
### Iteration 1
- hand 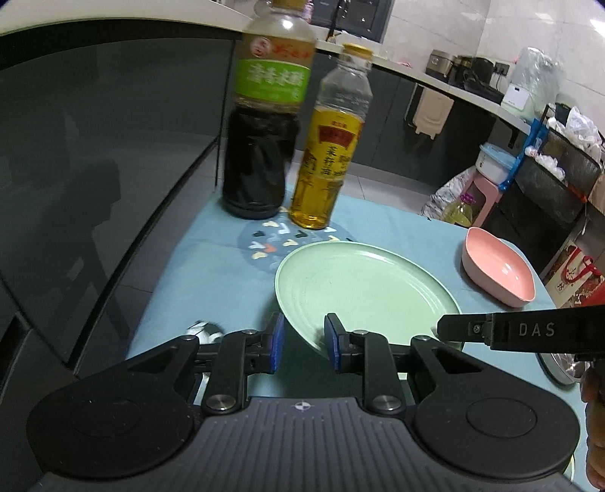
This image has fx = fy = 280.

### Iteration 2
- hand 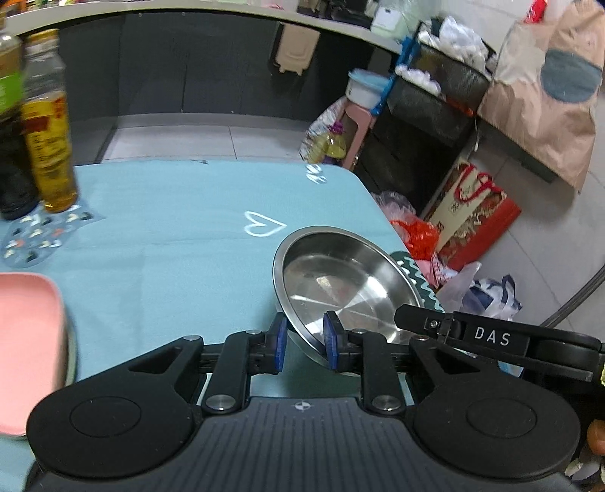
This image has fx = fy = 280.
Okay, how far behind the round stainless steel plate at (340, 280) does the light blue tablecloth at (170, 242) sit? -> 53 mm
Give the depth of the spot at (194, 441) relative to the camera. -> 46 mm
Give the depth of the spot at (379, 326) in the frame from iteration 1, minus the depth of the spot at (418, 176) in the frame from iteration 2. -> -845 mm
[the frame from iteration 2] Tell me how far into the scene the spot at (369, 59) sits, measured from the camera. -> 1432 mm
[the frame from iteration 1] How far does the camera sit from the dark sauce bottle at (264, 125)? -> 265 mm
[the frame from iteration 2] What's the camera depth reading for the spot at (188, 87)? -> 1293 mm
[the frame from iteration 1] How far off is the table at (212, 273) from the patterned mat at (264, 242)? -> 73 mm
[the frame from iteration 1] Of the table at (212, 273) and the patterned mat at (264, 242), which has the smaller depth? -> The table
